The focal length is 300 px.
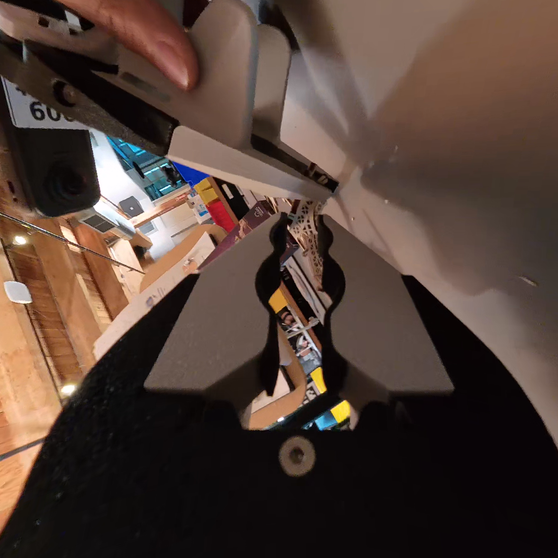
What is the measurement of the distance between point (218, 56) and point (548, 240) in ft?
0.388

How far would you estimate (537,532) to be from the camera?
1.72 inches

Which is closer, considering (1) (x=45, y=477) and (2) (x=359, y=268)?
(1) (x=45, y=477)

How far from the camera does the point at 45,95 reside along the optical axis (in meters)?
0.107

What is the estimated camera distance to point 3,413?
3129 mm

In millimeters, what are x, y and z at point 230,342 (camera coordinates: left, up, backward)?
(11, -15, -77)

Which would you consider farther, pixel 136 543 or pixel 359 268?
pixel 359 268

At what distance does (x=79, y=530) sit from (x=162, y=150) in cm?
10.7

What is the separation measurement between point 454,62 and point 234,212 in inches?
77.33

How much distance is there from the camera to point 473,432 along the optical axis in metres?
0.058

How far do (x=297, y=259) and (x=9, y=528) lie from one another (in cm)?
47.8

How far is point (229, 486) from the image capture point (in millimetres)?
51

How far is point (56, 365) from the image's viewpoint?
3.999 meters

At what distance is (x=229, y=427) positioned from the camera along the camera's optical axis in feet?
0.200

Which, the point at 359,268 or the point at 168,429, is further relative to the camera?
the point at 359,268

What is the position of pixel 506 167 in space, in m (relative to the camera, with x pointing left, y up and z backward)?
(-0.055, 0.027, -0.067)

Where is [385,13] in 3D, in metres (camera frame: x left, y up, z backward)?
(-0.029, 0.072, -0.072)

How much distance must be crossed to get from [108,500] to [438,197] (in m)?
0.109

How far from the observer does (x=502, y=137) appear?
6.4 cm

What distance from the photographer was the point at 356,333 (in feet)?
0.253

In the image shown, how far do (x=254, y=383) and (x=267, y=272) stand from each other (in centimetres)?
3.8
